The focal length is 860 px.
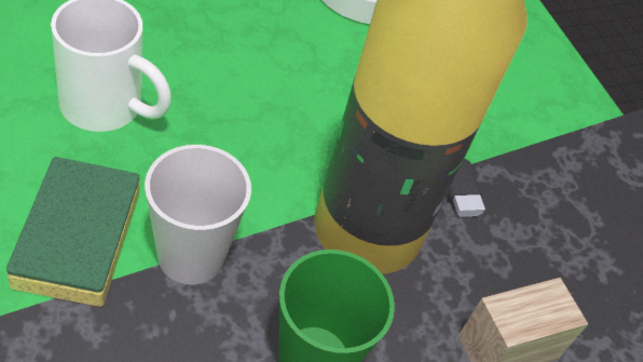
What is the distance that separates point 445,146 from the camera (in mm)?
541

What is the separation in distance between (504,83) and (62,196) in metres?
0.422

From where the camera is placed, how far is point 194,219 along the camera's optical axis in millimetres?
643

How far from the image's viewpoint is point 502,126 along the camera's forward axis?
0.778 meters

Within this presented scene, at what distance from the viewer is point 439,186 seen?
58.2 cm

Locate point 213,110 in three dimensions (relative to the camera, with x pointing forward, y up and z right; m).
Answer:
(0.730, 0.060, -0.093)

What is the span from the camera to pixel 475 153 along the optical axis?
0.752 meters

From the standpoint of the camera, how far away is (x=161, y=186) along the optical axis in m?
0.595

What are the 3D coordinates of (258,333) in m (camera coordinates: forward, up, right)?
(0.611, -0.108, -0.045)

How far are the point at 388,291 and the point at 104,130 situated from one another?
286 millimetres

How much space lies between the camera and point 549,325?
1.941ft

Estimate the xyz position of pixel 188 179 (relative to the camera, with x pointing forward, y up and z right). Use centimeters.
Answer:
(61.1, 0.1, -9.5)

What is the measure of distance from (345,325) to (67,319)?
0.193 meters

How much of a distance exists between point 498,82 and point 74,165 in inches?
12.53

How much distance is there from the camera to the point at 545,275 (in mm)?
686

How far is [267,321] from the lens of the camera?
2.027ft

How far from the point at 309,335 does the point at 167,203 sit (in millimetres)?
138
